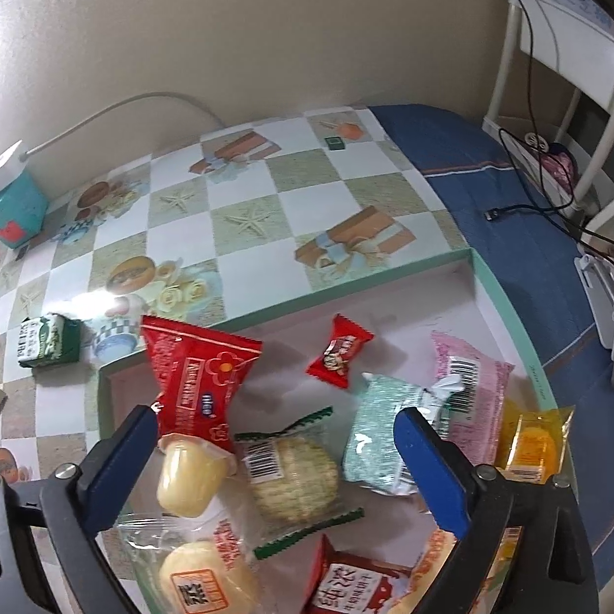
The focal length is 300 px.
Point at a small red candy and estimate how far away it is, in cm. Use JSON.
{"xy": [339, 356], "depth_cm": 18.2}
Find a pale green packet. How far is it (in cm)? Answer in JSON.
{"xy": [386, 440], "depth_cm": 13.8}
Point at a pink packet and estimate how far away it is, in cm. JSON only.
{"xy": [471, 393], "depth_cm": 14.0}
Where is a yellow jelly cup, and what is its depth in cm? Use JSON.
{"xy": [186, 481], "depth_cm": 13.5}
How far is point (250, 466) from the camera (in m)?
0.154
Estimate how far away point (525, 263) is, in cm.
21.1
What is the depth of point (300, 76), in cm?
29.2
